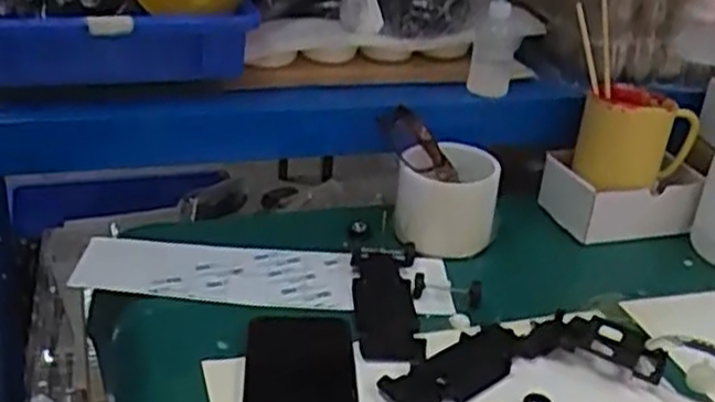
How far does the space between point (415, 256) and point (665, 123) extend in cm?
26.1

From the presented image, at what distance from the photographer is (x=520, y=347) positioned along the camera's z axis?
1.951ft

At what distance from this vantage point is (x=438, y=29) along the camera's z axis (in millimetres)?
805

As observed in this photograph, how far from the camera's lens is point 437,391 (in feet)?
1.805

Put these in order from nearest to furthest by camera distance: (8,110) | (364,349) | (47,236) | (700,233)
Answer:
(364,349) → (8,110) → (700,233) → (47,236)

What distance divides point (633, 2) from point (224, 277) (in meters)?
0.470

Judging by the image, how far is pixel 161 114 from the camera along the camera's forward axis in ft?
2.224

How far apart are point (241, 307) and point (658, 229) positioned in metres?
0.397

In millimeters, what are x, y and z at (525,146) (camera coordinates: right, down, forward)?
(160, -52, 781)

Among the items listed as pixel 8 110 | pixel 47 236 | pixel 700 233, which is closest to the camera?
pixel 8 110

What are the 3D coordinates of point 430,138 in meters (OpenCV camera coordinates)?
(0.065, -0.056, 0.734)

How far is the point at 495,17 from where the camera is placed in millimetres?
742

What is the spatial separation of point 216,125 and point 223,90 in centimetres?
3.3

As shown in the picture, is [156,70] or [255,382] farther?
[156,70]

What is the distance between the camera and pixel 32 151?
68.9 cm

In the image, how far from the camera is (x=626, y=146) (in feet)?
2.414

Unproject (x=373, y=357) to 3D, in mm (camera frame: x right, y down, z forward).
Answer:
(11, 110, 579)

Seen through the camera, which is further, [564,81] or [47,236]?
[47,236]

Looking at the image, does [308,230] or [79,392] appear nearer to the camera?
[308,230]

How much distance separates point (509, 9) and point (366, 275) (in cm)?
27.6

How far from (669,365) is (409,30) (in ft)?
1.259

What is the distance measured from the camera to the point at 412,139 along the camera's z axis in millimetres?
738

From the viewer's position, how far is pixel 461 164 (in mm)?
705
